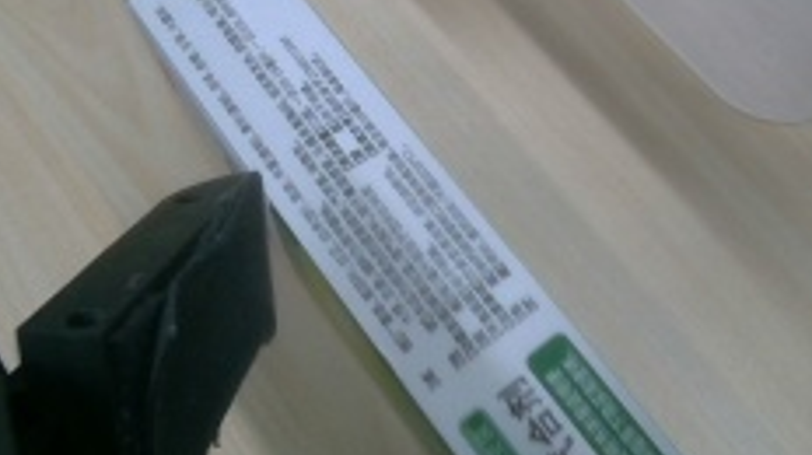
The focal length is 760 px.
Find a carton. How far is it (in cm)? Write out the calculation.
Position in the image: (414, 225)
Edge pixels: (369, 342), (500, 236)
Size in the image = √((500 − 369)² + (342 − 236)²) = 169 px
Actual size ≈ 2.7 cm
Distance = focal length × actual size / size in the image = 760 × 2.7 / 169 = 12.1 cm
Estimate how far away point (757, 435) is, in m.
0.207
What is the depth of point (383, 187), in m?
0.127
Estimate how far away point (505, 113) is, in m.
0.243
